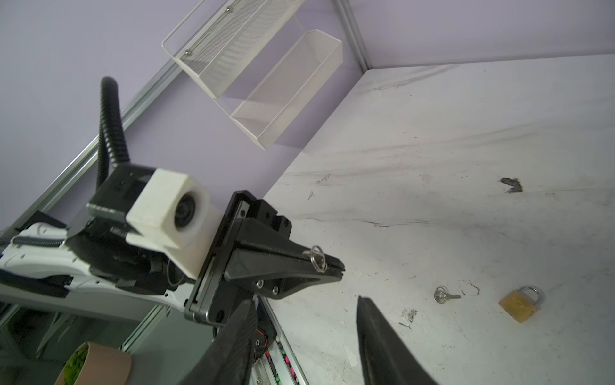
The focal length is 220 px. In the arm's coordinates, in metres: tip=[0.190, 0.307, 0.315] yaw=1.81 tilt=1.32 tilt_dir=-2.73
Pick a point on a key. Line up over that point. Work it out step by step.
Key: pixel (440, 295)
Where the gripper would land: (435, 381)
Error right in the image ≈ 0.044 m
Error up in the image ≈ 0.086 m
Image right, in the arm's axes = (cos(yaw), sin(yaw)) = (cos(1.81), sin(1.81)) = (-0.237, 0.972)
Image up, in the arm's axes = (-sin(yaw), cos(yaw)) = (-0.972, -0.237)
Move = error right × image right + error up × image up = 0.044 × (-0.237, 0.972) + 0.086 × (-0.972, -0.237) = (-0.094, 0.022) m
New position = tip + move = (0.190, 0.307) + (-0.094, 0.022) = (0.096, 0.329) m
Length of the move = √((-0.094)² + 0.022²) = 0.097 m
Lined up before moving (within 0.02 m)? 0.097 ≥ 0.02, so no
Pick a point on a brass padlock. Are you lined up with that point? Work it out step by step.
Brass padlock: pixel (517, 302)
Where the gripper would land: (435, 381)
Error right in the image ≈ 0.120 m
Error up in the image ≈ 0.059 m
Image right, in the arm's axes = (cos(yaw), sin(yaw)) = (cos(1.81), sin(1.81)) = (-0.237, 0.972)
Image up, in the arm's axes = (-sin(yaw), cos(yaw)) = (-0.972, -0.237)
Move = error right × image right + error up × image up = 0.120 × (-0.237, 0.972) + 0.059 × (-0.972, -0.237) = (-0.086, 0.103) m
New position = tip + move = (0.190, 0.307) + (-0.086, 0.103) = (0.104, 0.410) m
Length of the move = √((-0.086)² + 0.103²) = 0.134 m
Lined up (within 0.02 m)? 0.134 ≥ 0.02, so no
